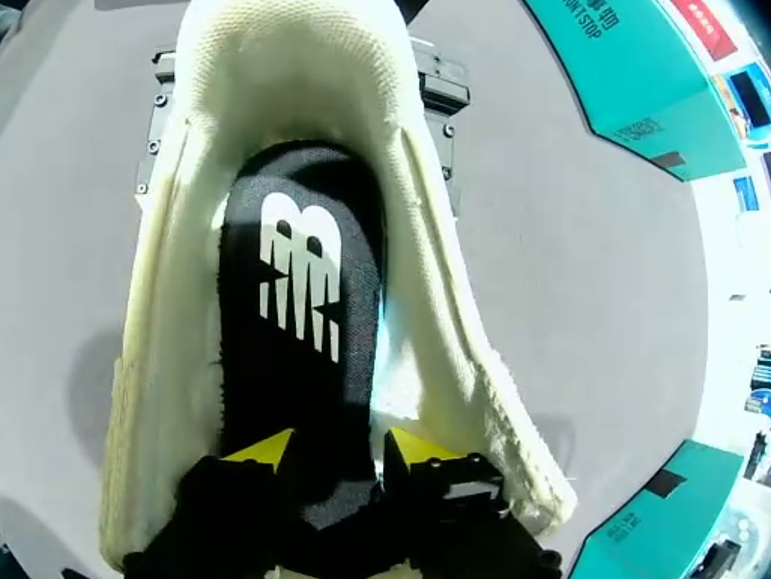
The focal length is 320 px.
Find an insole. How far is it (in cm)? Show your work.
Position in the image: (302, 236)
Opposite edges: (222, 331), (375, 338)
Size in pixels = sqrt((375 - 222)**2 + (338 - 331)**2) = 153 px
Real size ~ 5.3 cm
Depth = focal length * real size / size in pixels = 320 * 5.3 / 153 = 11.1 cm
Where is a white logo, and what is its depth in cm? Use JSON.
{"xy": [313, 271], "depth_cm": 10.6}
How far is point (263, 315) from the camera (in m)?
0.105
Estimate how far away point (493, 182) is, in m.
0.164
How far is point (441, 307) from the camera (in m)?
0.069
